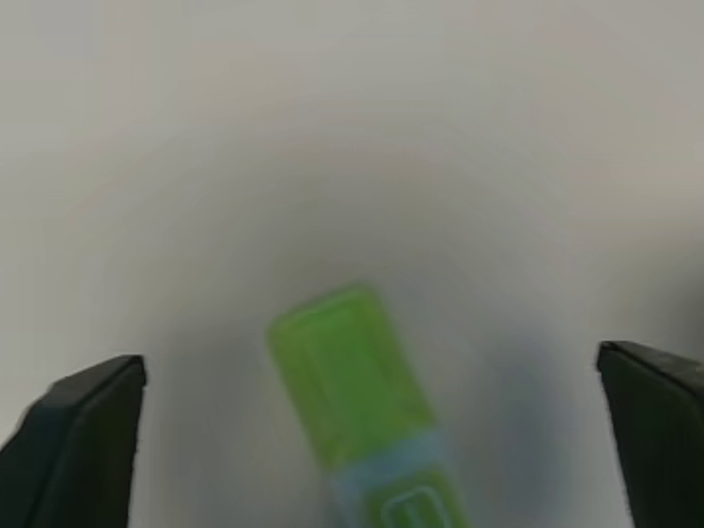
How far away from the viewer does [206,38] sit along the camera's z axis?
7.48 inches

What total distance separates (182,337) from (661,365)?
0.328 feet

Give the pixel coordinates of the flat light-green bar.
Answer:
[395,483]

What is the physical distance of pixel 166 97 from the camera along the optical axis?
0.608 feet

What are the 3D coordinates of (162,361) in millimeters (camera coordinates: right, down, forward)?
(-41, 21, 167)

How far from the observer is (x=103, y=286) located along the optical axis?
0.563ft

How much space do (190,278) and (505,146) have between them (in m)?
0.077

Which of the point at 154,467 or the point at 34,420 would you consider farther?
the point at 154,467

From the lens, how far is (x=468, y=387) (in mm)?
167

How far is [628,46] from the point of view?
190 millimetres

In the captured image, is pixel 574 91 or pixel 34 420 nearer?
pixel 34 420

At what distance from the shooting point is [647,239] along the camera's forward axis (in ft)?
0.587

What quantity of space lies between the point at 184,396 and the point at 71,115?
7.2 cm

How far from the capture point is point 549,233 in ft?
0.583

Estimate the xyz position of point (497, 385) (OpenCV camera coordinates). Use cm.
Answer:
(3.1, 2.6, 16.8)

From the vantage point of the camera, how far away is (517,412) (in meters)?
0.166

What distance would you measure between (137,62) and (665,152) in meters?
0.125

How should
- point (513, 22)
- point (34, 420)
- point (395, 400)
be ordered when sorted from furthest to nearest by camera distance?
point (513, 22)
point (395, 400)
point (34, 420)
